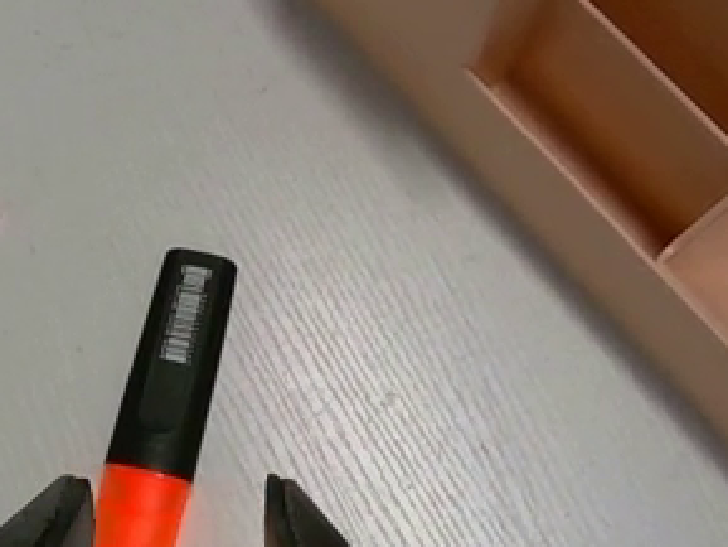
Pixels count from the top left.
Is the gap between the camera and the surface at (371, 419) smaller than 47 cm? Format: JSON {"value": true}
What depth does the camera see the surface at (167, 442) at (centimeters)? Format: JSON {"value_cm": 28.8}
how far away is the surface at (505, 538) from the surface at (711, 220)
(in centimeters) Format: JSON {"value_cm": 11.0}
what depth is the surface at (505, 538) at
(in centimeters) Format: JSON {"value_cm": 30.5}
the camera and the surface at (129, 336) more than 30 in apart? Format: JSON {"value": false}
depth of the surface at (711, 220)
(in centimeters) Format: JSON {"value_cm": 30.3}
